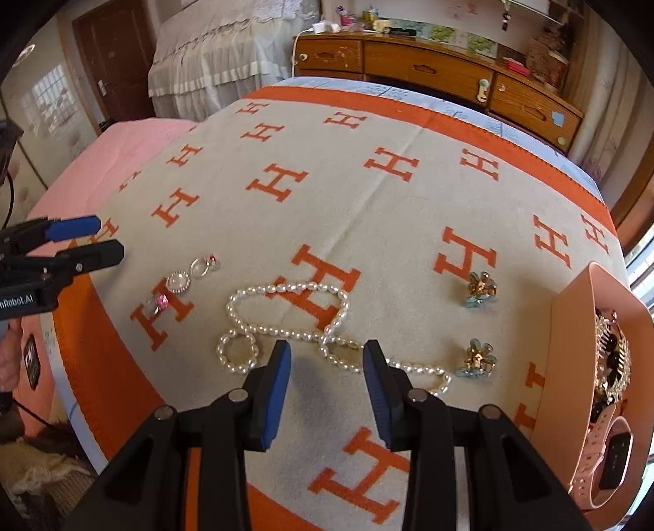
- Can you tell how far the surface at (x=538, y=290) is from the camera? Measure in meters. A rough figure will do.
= 0.14
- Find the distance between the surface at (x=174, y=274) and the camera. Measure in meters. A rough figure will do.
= 0.17
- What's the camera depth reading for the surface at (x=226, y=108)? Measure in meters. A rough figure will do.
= 0.37
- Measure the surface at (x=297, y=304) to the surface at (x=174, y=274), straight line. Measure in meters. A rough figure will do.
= 0.10
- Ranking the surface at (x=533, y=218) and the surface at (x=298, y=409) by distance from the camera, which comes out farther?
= surface at (x=533, y=218)
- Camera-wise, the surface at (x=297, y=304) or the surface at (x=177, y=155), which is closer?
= surface at (x=297, y=304)
